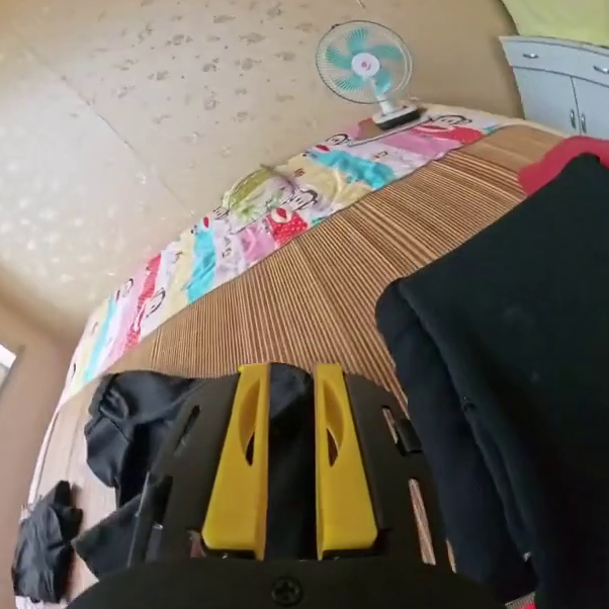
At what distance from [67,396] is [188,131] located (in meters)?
1.299

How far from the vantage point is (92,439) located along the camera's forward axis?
50.0 cm

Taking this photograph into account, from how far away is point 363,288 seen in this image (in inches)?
19.32

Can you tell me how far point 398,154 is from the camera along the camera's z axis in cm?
83.0

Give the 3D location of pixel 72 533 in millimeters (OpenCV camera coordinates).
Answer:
(-556, 500, 372)

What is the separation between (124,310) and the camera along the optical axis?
1154 mm

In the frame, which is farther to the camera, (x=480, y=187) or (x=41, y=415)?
(x=41, y=415)

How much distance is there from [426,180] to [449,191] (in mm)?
92

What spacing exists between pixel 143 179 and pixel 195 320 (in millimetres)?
956

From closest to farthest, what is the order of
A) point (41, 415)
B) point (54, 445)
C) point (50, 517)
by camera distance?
point (50, 517) → point (54, 445) → point (41, 415)

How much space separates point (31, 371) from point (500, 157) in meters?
2.365

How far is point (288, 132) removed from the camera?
1.224m

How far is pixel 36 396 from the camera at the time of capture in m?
1.172

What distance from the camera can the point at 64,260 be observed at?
128.9 centimetres

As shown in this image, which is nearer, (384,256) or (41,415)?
(384,256)

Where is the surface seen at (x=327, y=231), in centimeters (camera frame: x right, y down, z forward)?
(5.4, -17.6, 68.2)

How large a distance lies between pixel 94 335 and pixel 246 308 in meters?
1.124

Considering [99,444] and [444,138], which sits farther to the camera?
[444,138]

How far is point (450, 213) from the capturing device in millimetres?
522

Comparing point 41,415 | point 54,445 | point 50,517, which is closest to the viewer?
point 50,517

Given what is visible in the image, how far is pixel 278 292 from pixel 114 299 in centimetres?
126.6

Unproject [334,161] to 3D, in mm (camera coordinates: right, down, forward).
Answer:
(113, -538, 1018)

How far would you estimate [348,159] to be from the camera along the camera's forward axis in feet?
3.176
